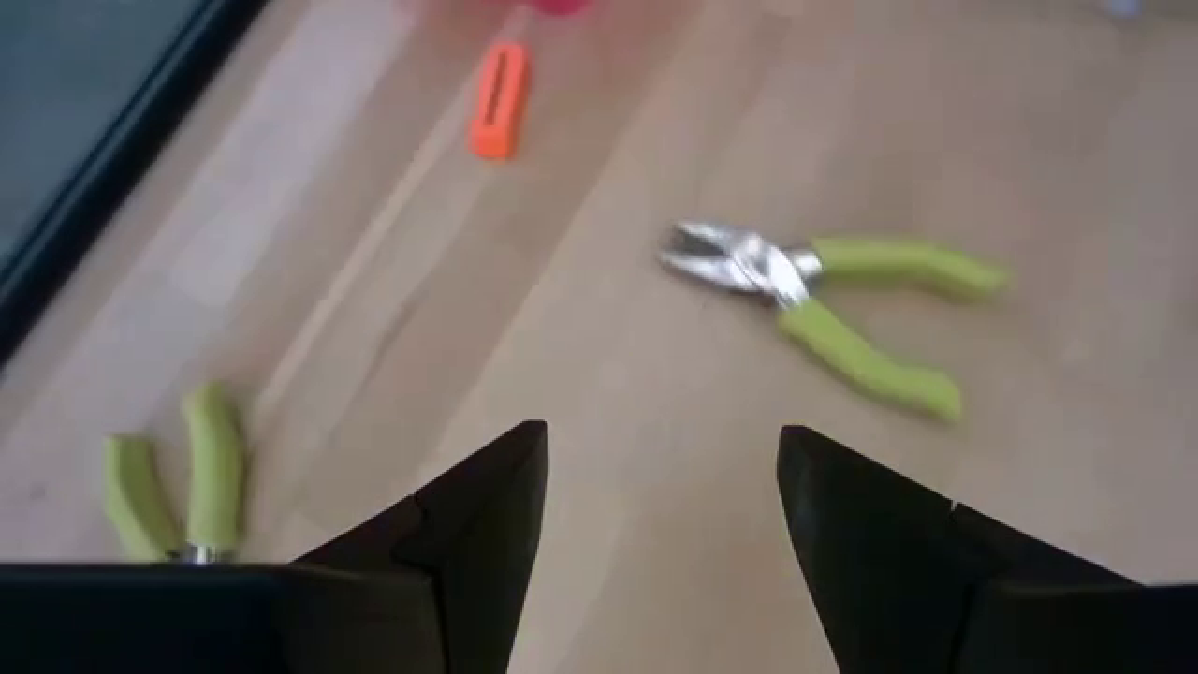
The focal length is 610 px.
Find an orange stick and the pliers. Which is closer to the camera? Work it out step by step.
Orange stick: pixel (506, 68), depth ≈ 30.2 cm
Pliers: pixel (721, 253), depth ≈ 25.8 cm
Compare the depths: 25.8 < 30.2
Closer to the camera: pliers
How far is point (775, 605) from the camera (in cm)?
23.2
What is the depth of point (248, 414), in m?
0.292
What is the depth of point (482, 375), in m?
0.276
